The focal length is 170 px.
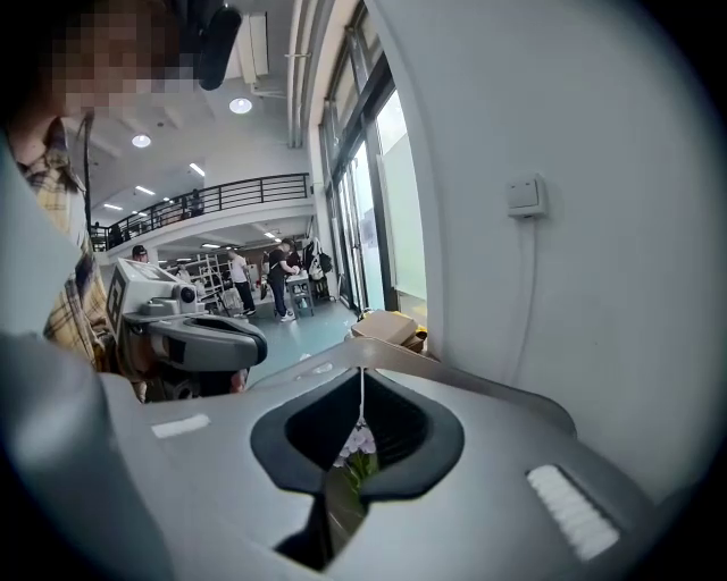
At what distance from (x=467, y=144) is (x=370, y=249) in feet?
5.535

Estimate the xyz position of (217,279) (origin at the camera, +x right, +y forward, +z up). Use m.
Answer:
(-4.464, 4.401, 0.137)

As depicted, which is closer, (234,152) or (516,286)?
(516,286)

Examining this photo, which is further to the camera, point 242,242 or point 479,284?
point 242,242

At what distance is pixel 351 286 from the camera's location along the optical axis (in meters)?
3.170

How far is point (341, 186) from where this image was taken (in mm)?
2756

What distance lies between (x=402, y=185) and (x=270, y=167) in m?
5.051

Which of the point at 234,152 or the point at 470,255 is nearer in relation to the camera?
the point at 470,255

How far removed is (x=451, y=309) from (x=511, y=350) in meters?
0.242

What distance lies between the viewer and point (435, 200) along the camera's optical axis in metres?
0.527

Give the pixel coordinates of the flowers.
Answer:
[359,446]

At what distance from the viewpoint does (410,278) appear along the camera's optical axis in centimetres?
141.8

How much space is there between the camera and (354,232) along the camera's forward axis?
2.415 m

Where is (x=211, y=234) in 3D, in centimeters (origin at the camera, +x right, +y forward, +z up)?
(-485.0, 439.9, 161.3)

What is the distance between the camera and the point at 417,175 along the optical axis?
566mm

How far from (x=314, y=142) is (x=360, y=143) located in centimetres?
283.2

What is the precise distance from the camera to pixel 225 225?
13.719 feet

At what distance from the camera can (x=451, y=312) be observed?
1.882 ft
